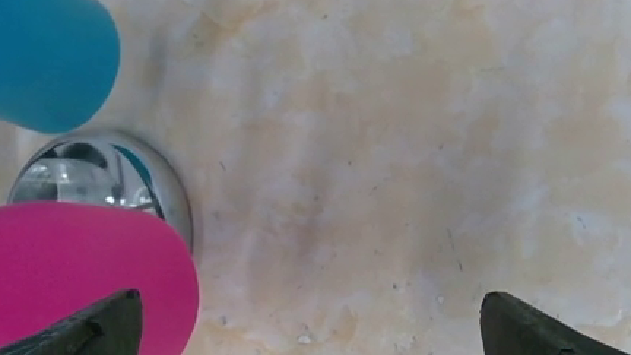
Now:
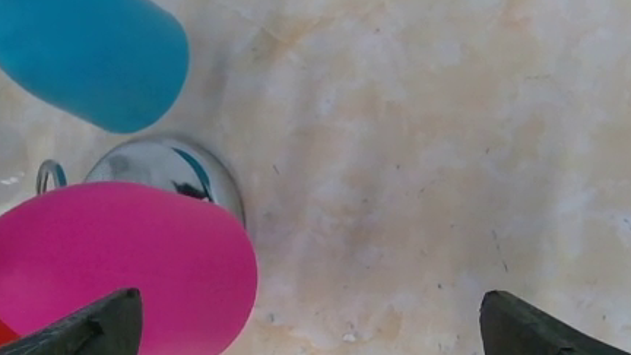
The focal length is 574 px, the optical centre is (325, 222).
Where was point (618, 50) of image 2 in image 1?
[572, 42]
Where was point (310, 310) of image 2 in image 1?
[263, 312]
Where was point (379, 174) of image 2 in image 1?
[330, 170]
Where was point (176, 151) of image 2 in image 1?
[114, 147]
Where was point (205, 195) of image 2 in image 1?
[148, 194]
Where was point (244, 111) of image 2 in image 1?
[187, 103]
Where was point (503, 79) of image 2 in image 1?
[456, 71]
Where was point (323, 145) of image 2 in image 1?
[271, 139]
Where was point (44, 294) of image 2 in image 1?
out of view
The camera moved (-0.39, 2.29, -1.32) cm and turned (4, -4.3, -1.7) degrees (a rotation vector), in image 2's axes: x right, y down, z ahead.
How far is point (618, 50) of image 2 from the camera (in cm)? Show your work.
In image 1: (572, 42)
Lens distortion: small
Without the rotation = (572, 42) rotated by (-4, 4.3, 1.7) degrees = (624, 88)
Disparity in y = 88 - 50 = 38 px
Pixels from centre = 88 - 222 = -134 px
Depth = (focal length * move down - pixels from centre * move ahead) / disparity = (574 * 2.29 - (-134) * (-1.32)) / 38 = (1314.46 - 176.88) / 38 = 1137.58 / 38 = 29.9 cm
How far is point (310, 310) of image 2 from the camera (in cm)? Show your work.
In image 1: (263, 312)
Lens distortion: small
Without the rotation = (263, 312) rotated by (-4, 4.3, 1.7) degrees = (303, 352)
Disparity in y = 352 - 310 = 42 px
Pixels from centre = 352 - 222 = 130 px
Depth = (focal length * move down - pixels from centre * move ahead) / disparity = (574 * 2.29 - 130 * (-1.32)) / 42 = (1314.46 - (-171.6)) / 42 = 1486.06 / 42 = 35.4 cm
